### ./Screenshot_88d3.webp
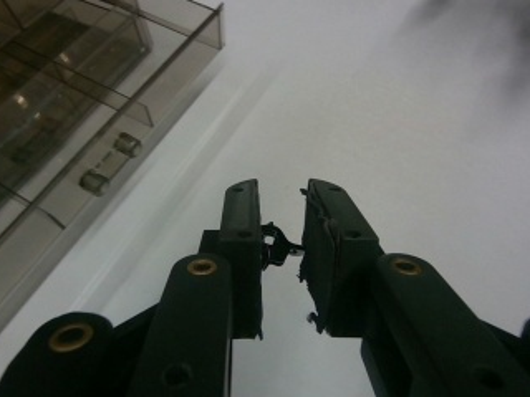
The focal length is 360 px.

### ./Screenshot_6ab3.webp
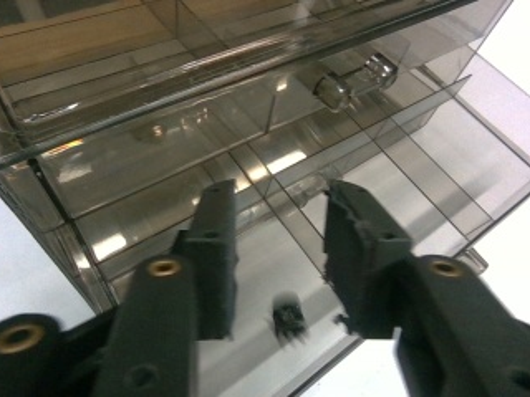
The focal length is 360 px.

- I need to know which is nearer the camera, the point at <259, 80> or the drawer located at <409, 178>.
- The point at <259, 80>.
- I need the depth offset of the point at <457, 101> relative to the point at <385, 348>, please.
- ~50 millimetres.
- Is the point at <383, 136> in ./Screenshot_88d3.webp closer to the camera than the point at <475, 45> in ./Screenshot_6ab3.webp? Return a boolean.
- False
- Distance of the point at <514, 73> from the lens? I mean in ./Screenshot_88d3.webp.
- ~261 millimetres.
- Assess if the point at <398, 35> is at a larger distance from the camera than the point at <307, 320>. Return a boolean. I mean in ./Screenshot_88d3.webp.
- True
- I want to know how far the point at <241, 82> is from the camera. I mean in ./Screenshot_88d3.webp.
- ~260 millimetres.
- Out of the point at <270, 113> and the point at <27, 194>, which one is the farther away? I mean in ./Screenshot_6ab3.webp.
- The point at <270, 113>.
